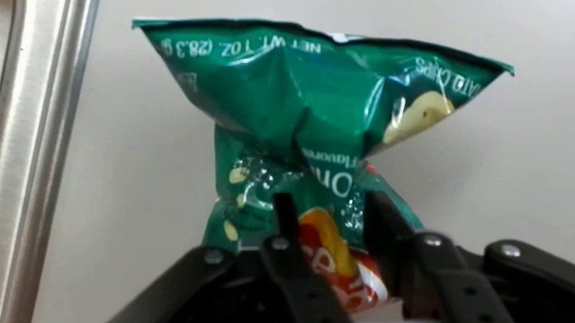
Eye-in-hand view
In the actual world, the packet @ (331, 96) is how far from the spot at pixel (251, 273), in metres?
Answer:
0.065
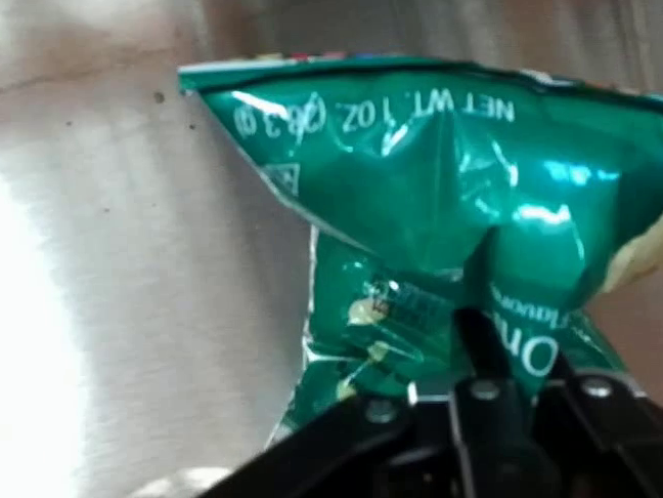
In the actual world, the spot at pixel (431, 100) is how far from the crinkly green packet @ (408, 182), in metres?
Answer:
0.015
